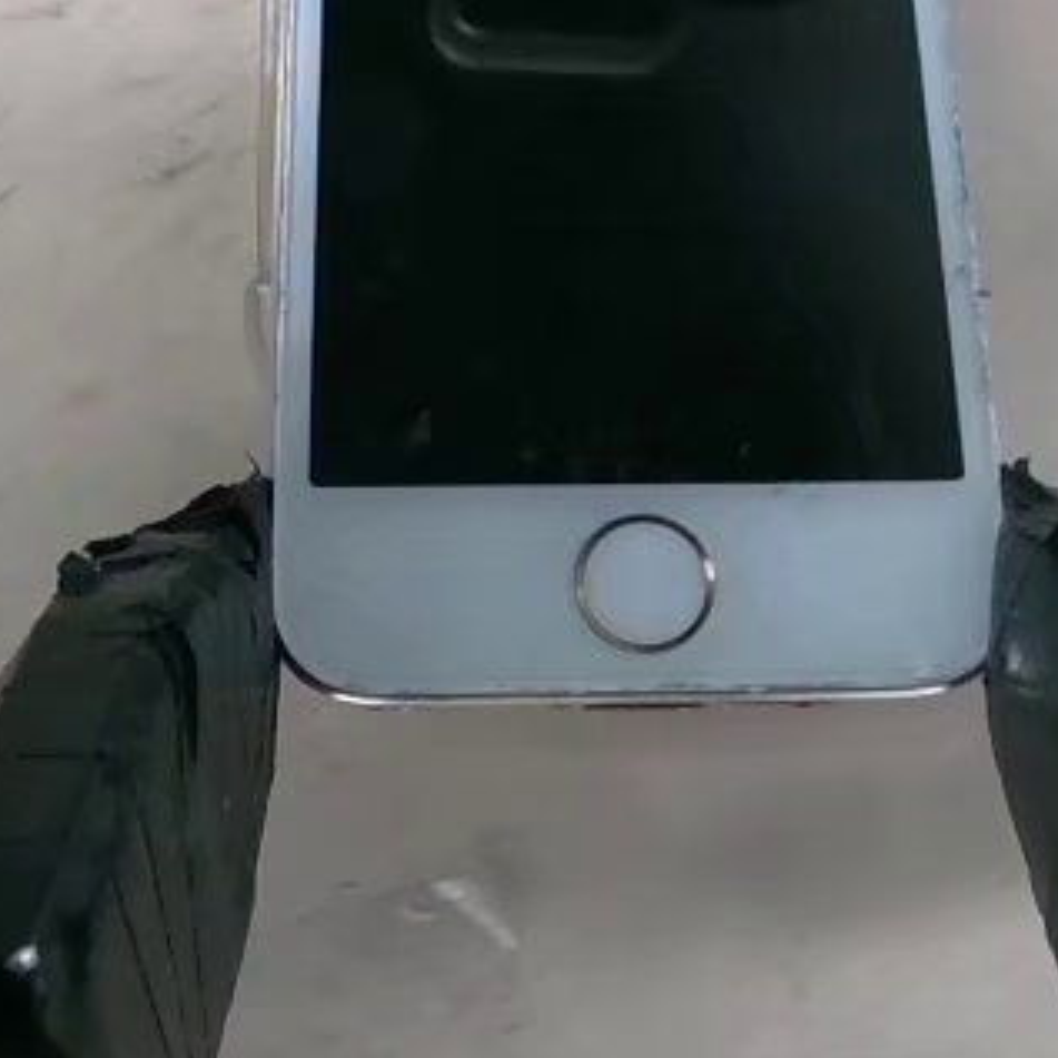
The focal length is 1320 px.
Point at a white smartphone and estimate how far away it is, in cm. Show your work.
Pixel: (632, 415)
Edge pixels: (272, 173), (959, 173)
Span in pixels = 959 - 272 = 687 px
Physical span ≈ 5.4 cm
Depth = focal length × physical span / span in pixels = 1320 × 5.4 / 687 = 10.4 cm
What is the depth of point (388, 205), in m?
0.101
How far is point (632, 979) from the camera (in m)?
0.109
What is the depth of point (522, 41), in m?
0.105
